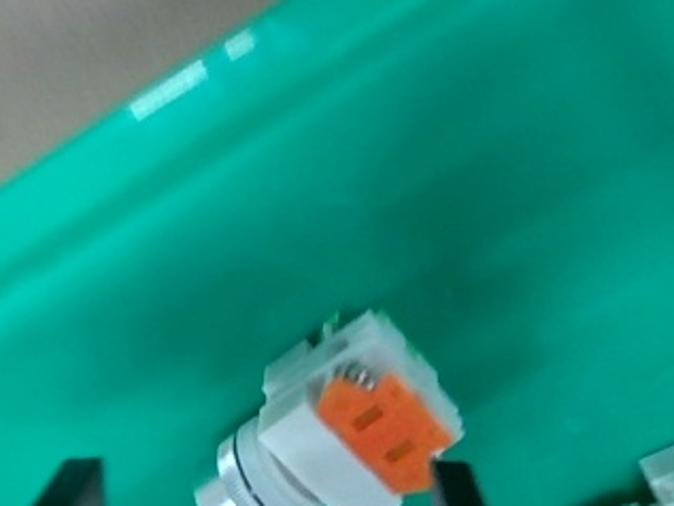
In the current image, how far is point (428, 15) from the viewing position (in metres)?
0.180

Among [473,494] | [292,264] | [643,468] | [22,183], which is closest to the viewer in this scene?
[473,494]

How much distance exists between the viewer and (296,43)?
6.70 inches

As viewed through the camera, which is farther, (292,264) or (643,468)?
(643,468)

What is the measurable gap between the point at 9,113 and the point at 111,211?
3.3 cm

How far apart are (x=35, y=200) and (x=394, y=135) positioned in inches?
3.27

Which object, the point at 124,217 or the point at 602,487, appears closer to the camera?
the point at 124,217

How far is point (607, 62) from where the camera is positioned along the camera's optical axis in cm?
18.9

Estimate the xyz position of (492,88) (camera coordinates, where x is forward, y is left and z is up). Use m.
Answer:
(0.188, -0.036, 0.038)

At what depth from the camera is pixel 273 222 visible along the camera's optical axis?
0.656 ft

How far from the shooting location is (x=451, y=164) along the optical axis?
0.196 m

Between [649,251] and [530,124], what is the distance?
0.153 ft

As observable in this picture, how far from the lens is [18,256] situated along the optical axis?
0.191m

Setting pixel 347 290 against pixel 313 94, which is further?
pixel 347 290

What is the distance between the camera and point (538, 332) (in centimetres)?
21.5

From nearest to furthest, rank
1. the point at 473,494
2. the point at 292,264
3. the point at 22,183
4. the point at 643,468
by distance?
the point at 473,494 → the point at 22,183 → the point at 292,264 → the point at 643,468

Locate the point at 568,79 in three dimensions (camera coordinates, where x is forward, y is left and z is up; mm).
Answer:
(190, -54, 41)

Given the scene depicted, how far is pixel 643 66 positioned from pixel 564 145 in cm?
2.5

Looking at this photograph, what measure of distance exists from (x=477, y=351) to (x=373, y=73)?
3.09 inches

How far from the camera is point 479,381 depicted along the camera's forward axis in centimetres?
22.1

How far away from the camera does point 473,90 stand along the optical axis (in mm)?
189

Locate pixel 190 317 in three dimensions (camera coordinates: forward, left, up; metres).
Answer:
(0.210, 0.037, -0.016)

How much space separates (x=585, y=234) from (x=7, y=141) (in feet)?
0.467
